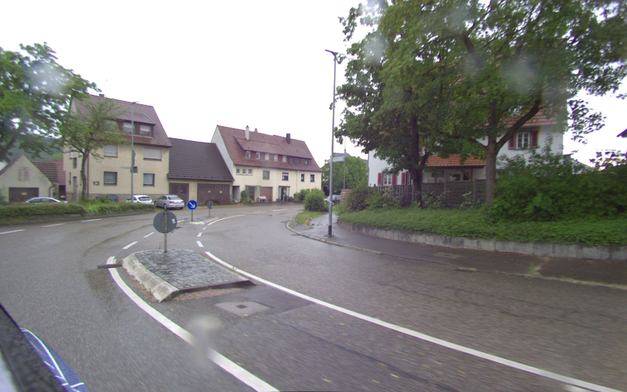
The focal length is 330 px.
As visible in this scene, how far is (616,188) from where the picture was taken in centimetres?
930

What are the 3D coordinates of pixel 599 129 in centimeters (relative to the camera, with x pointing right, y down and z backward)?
(998, -218, -1119)

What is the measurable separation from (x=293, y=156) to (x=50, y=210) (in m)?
37.7

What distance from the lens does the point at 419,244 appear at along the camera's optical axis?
39.8 feet

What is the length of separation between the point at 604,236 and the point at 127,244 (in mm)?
14132

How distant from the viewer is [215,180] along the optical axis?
42.2 m

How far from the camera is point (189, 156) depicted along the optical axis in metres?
42.4

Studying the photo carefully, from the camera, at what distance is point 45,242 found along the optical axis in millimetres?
11406

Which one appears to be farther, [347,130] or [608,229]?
[347,130]

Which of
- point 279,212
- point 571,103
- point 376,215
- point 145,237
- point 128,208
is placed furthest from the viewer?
point 279,212

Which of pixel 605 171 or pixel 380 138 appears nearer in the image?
pixel 605 171

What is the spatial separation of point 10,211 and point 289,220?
16.1 m

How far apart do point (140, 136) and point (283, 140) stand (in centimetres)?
2477

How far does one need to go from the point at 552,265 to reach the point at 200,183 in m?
38.3

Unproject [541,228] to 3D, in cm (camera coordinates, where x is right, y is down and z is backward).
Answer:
(685, 96, -959)

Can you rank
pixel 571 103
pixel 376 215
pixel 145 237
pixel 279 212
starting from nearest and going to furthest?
pixel 571 103 → pixel 145 237 → pixel 376 215 → pixel 279 212

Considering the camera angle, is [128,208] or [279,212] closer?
[128,208]

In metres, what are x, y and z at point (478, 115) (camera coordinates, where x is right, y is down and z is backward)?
(6.85, -3.12, -13.12)

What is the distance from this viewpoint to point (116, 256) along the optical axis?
29.9 feet

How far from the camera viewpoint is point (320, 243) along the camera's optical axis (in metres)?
13.7

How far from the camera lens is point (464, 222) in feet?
37.0

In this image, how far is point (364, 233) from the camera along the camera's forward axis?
1565 cm

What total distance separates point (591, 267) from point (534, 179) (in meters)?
3.00
